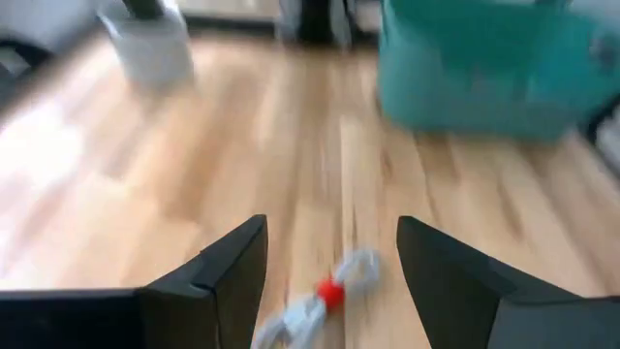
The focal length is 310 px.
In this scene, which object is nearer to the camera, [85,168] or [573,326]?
[573,326]

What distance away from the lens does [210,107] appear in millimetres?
414

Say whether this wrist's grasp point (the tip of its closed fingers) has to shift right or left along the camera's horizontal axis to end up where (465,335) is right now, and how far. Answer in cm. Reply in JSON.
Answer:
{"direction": "right", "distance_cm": 2.4}

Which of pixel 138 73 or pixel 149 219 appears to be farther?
pixel 138 73

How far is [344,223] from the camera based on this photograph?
11.83 inches

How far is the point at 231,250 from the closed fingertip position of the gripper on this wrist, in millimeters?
45

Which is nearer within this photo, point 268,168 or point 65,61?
point 268,168

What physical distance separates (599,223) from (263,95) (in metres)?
0.41

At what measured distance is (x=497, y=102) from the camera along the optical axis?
0.33m

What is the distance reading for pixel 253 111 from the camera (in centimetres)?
41.1

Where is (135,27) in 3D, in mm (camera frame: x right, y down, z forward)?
(-228, -192, 399)

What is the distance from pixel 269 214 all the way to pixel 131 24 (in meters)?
0.32

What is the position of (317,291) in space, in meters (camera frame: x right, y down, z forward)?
(0.004, 0.092, 0.253)

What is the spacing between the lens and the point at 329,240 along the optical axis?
287 millimetres

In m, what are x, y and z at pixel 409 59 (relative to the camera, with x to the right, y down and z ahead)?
(0.103, -0.124, 0.330)

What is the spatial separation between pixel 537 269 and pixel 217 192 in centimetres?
30.8

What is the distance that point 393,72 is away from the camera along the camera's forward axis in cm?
36.1

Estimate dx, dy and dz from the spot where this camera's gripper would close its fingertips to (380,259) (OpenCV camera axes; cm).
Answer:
(5.0, 5.4, 16.7)

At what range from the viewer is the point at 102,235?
0.908 ft

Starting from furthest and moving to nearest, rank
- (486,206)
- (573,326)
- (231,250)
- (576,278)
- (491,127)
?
(491,127) > (486,206) > (576,278) > (231,250) > (573,326)

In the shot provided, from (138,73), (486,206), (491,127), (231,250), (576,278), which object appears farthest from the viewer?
(138,73)

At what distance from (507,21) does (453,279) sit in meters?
0.48

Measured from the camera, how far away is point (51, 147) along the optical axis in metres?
0.35

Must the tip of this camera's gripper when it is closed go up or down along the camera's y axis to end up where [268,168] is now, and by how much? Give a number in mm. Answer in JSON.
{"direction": "up", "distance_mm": 29}

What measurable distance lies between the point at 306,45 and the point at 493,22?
0.28 m

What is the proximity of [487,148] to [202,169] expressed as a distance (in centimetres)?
34.1

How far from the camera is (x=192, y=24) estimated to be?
0.55 metres
